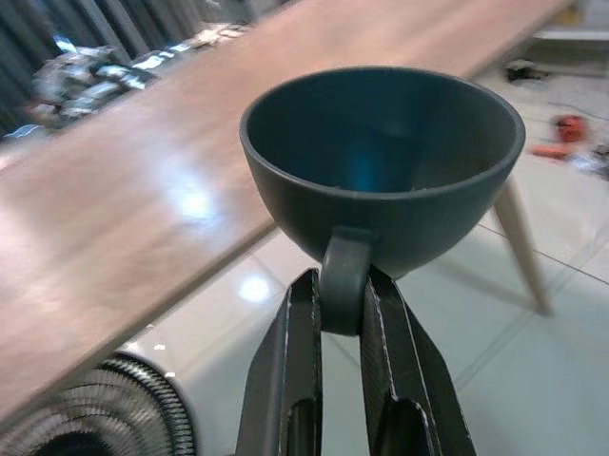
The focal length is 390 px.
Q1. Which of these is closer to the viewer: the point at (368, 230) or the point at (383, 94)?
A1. The point at (368, 230).

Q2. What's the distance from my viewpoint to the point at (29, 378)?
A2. ~275 millimeters.

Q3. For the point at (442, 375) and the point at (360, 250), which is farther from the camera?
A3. The point at (360, 250).

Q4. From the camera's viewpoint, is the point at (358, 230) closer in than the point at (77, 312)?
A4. Yes.

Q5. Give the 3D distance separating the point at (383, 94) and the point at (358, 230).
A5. ~84 millimeters.

